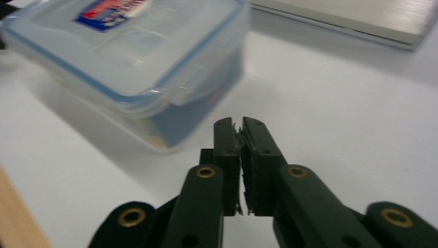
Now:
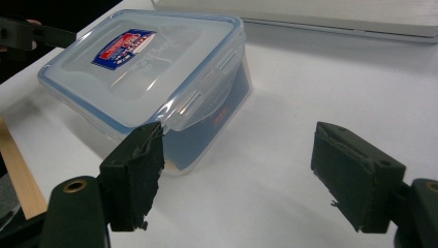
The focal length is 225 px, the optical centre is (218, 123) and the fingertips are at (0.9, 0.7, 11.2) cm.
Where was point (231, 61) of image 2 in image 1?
[234, 40]
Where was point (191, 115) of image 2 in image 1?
[191, 90]
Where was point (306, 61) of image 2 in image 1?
[298, 51]
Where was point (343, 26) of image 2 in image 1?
[334, 22]
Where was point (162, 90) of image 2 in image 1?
[161, 60]
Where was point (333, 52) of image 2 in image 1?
[323, 46]
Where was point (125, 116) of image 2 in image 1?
[118, 84]
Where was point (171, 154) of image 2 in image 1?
[164, 130]
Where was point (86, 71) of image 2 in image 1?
[66, 30]
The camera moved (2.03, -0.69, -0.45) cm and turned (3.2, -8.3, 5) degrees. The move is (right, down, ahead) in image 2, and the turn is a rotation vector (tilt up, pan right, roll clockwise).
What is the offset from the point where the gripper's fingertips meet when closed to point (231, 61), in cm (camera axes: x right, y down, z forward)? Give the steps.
In image 1: (234, 40)
Lens distortion: small
Without the rotation = (234, 40) rotated by (-3.2, 8.3, -5) degrees = (260, 50)
Disparity in x = 260 - 231 = 29 px
Pixels from centre = 260 - 218 = 42 px
Depth = (focal length · move right - pixels from centre · move ahead) / disparity = (225 · 2.03 - 42 · (-0.45)) / 29 = (456.75 - (-18.9)) / 29 = 475.65 / 29 = 16.4 cm
Right of the camera = (x - centre x) · depth / focal length = (231 - 218) · 16.4 / 225 = 0.9 cm
Down from the camera = (y - centre y) · depth / focal length = (61 - 123) · 16.4 / 225 = -4.5 cm
From the fingertips = (right, down, depth) - fingertips = (0.9, -4.5, 16.4) - (0.9, 0.7, 11.2) = (0.0, -5.2, 5.2) cm
Between the fingers? no
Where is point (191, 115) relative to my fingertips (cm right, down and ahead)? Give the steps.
In image 1: (191, 90)
Lens distortion: small
Without the rotation = (191, 90) rotated by (-3.2, 8.3, -5) degrees = (222, 104)
Disparity in x = 222 - 191 = 31 px
Pixels from centre = 222 - 218 = 4 px
Depth = (focal length · move right - pixels from centre · move ahead) / disparity = (225 · 2.03 - 4 · (-0.45)) / 31 = (456.75 - (-1.8)) / 31 = 458.55 / 31 = 14.8 cm
Right of the camera = (x - centre x) · depth / focal length = (191 - 218) · 14.8 / 225 = -1.8 cm
Down from the camera = (y - centre y) · depth / focal length = (115 - 123) · 14.8 / 225 = -0.5 cm
From the fingertips = (right, down, depth) - fingertips = (-1.8, -0.5, 14.8) - (0.9, 0.7, 11.2) = (-2.7, -1.2, 3.6) cm
Between the fingers? no
